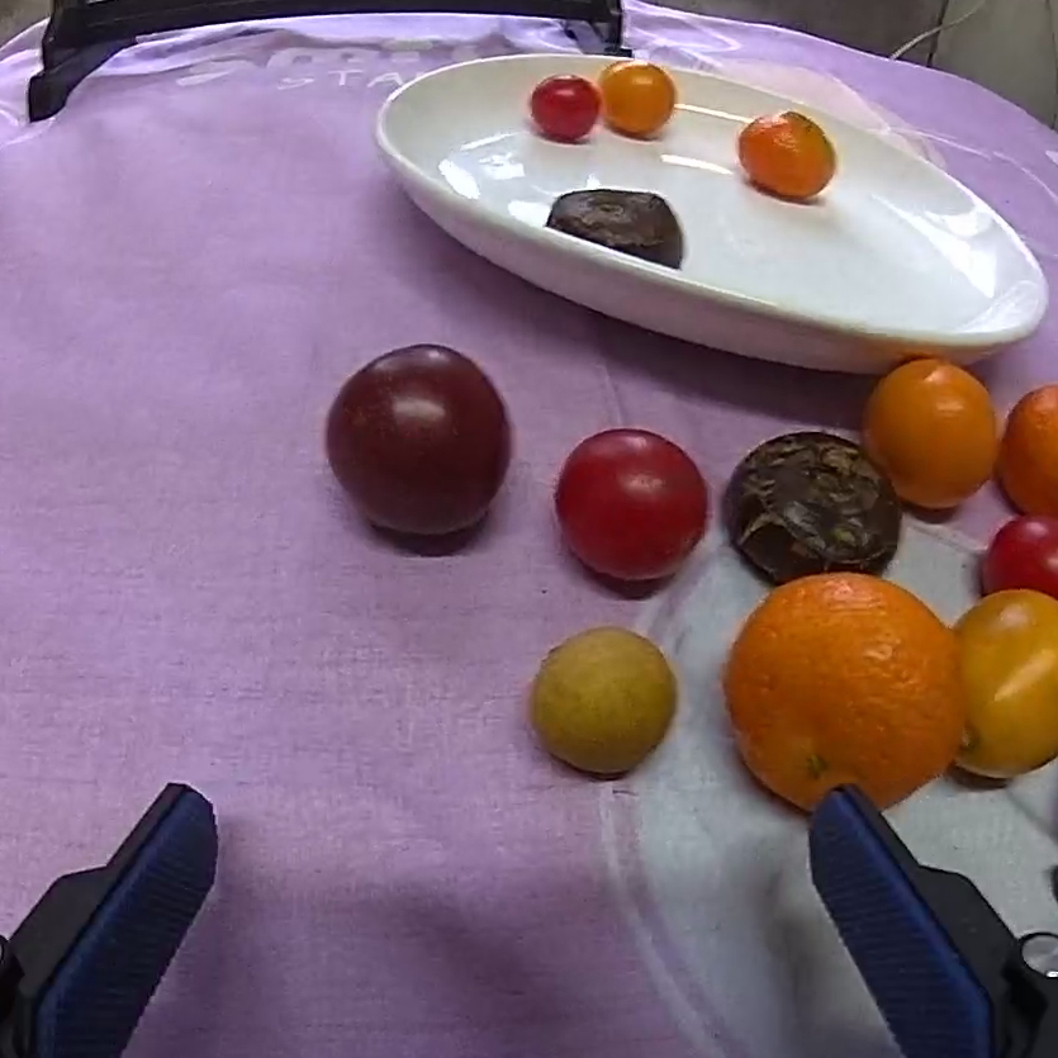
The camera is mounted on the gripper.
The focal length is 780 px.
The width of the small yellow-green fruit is 0.024 m.
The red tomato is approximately 0.031 m in width.
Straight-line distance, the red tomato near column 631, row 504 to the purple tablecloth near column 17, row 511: 0.143 m.
